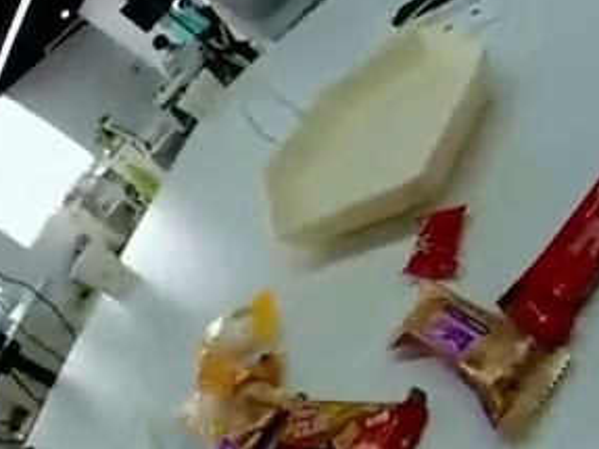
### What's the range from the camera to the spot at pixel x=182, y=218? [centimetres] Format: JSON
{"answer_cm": 62.5}

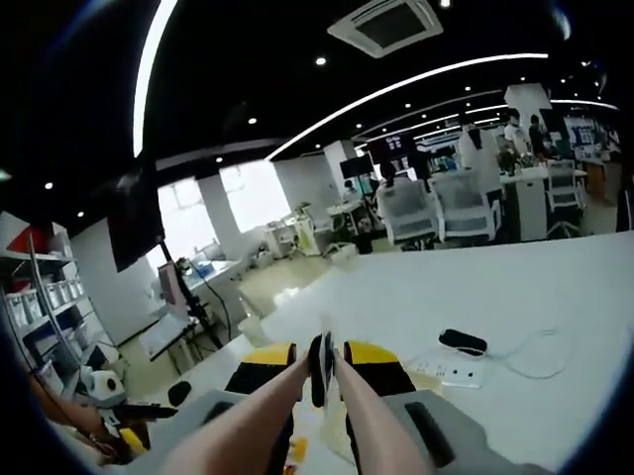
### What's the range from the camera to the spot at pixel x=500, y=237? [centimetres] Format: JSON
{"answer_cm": 122.2}

